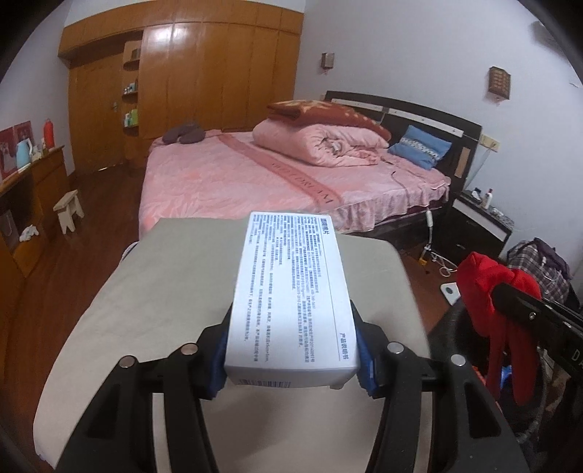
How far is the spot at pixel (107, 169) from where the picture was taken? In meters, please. The depth of the spot at pixel (107, 169) is 2.394 meters.
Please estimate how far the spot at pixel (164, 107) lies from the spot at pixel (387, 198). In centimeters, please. The Euclidean distance from the spot at pixel (164, 107) to the spot at pixel (387, 198) measures 285.4 centimeters.
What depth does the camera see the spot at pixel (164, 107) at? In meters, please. Seen from the camera, the spot at pixel (164, 107) lies at a depth of 2.108 meters.
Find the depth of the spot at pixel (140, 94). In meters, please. The distance between the lens and the spot at pixel (140, 94) is 1.806 meters.
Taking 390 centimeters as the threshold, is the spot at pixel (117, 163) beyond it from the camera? No.
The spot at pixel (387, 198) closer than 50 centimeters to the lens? No.
